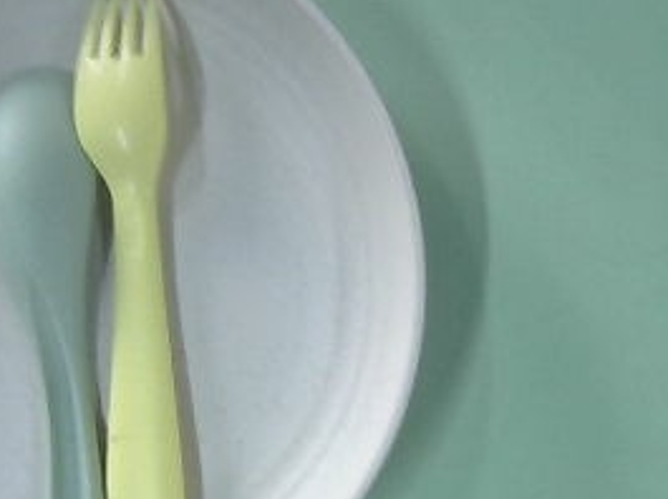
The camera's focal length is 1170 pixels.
Operator: Tell me how far into the scene pixel (99,81) sits, measured from the camera.
A: 613 millimeters
B: 323 millimeters
C: 1165 millimeters
Robot: B
Operator: Compute the depth of pixel (26,192) in camera coordinates.
A: 187 millimeters
B: 557 millimeters
C: 323 millimeters
Robot: C
Operator: Depth reading at pixel (639,321)?
A: 31 millimeters
B: 66 millimeters
C: 308 millimeters
D: 143 millimeters
Robot: C
Operator: Determine the distance from pixel (61,255) to pixel (99,81).
A: 47 millimeters
B: 26 millimeters
Robot: A
Operator: Taking depth into account, what's the distance between pixel (192,480) and pixel (26,192)?
A: 13 millimeters
B: 46 millimeters
C: 24 millimeters
D: 88 millimeters
Robot: D
Operator: distance from pixel (185,356) to pixel (639,321)?
A: 35 millimeters
B: 124 millimeters
C: 66 millimeters
Robot: B
